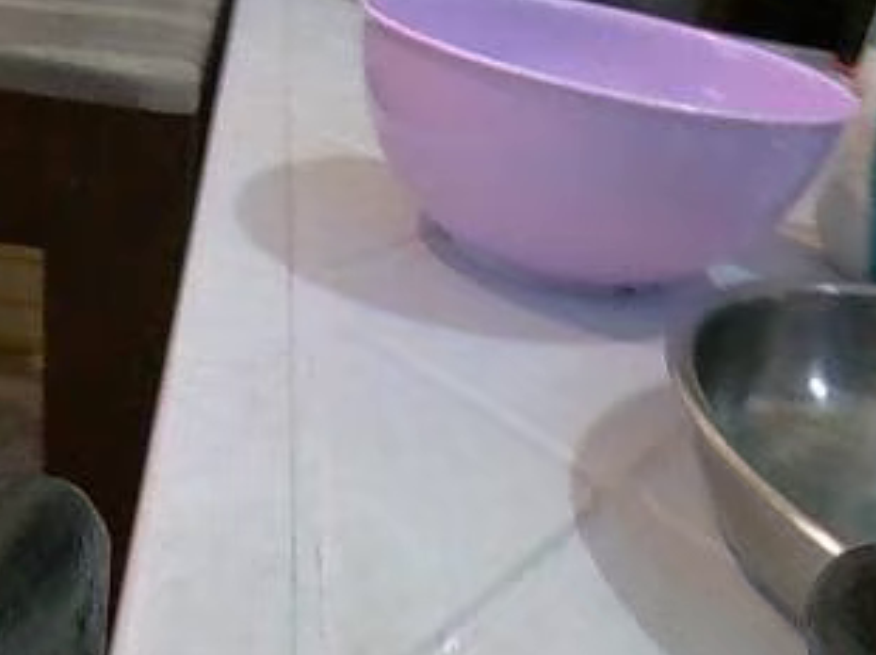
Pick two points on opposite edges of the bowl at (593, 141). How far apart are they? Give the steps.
Physical size: about 12.0 cm
Opposite edges: (364, 62), (791, 210)
Apparent size = sqrt((791 - 364)^2 + (210 - 62)^2) = 452 px
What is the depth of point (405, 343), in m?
0.28
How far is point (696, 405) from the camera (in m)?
0.21
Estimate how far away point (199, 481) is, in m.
0.22
